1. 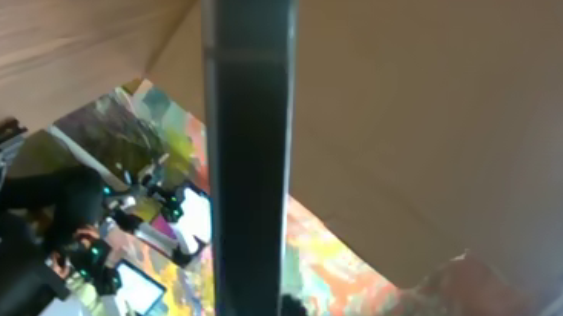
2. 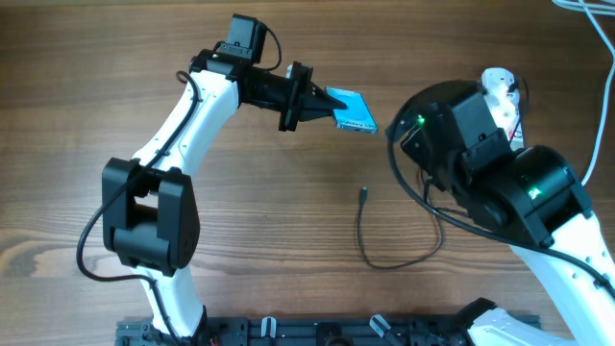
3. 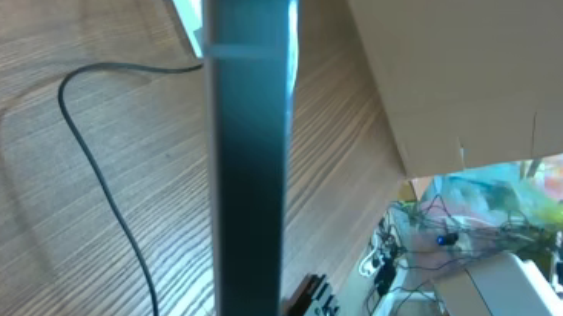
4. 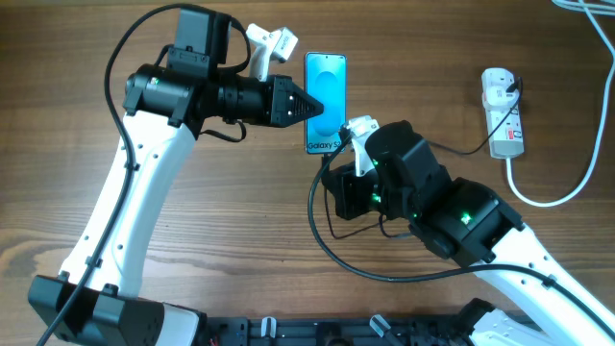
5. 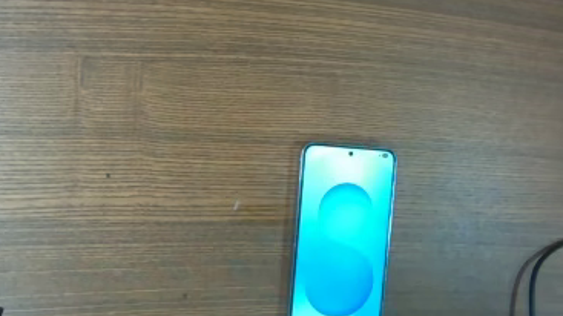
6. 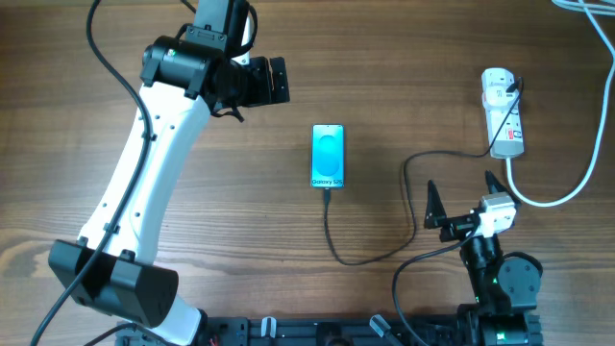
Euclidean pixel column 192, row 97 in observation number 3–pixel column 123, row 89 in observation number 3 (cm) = 9
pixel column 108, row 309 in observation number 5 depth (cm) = 31
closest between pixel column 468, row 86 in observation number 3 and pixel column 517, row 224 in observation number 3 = pixel column 468, row 86 in observation number 3
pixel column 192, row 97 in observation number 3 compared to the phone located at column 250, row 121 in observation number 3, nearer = phone located at column 250, row 121 in observation number 3
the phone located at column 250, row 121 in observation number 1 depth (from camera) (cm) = 5
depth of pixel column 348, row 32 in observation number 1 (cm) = 80
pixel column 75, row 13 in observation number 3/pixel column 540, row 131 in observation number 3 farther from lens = pixel column 540, row 131 in observation number 3
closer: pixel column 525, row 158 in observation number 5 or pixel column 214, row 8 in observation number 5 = pixel column 214, row 8 in observation number 5
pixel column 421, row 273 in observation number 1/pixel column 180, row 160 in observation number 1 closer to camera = pixel column 421, row 273 in observation number 1
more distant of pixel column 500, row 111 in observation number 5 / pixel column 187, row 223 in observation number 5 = pixel column 500, row 111 in observation number 5
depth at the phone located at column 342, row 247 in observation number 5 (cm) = 35
